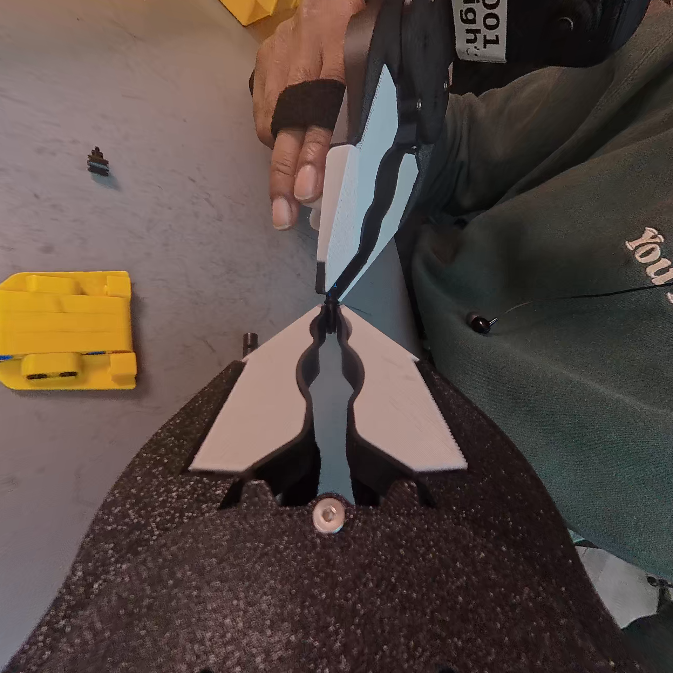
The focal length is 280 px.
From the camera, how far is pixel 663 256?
172 mm

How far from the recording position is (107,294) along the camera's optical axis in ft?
0.40

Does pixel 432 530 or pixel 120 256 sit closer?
pixel 432 530

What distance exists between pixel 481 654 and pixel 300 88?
0.19 m

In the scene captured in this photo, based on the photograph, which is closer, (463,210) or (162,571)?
(162,571)

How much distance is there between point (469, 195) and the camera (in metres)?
0.36

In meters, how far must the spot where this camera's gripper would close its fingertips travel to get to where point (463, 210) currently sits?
0.31

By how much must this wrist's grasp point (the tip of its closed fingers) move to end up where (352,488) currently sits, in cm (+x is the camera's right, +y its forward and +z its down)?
(0.9, 1.6, 10.5)

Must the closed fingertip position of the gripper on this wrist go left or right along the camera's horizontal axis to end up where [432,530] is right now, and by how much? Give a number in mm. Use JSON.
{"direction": "right", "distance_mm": 17}

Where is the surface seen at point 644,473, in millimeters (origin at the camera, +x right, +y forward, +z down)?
(172, 158, 77)

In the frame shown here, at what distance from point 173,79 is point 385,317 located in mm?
230

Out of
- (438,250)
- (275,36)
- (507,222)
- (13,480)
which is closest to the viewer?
(13,480)

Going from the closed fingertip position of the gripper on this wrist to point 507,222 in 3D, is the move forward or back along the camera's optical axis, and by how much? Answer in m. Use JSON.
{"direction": "forward", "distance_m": 0.090}

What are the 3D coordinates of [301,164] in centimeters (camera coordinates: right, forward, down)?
(-1.7, 13.7, -8.3)

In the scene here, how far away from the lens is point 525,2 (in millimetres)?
125

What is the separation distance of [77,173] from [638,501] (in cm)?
34.3

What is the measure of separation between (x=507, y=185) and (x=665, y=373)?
0.25m

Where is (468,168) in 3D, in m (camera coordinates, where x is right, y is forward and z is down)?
(0.161, 0.343, -0.203)

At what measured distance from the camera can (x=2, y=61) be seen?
0.432 feet

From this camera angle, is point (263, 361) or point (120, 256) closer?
point (263, 361)

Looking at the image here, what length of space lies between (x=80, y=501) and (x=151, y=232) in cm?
12.3

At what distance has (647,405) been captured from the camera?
0.16 metres

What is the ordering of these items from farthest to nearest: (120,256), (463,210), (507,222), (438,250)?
(463,210)
(438,250)
(507,222)
(120,256)

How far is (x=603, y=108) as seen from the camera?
225 mm

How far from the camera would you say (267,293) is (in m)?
0.18

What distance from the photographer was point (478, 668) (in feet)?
0.12

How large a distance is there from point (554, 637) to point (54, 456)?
0.464 ft
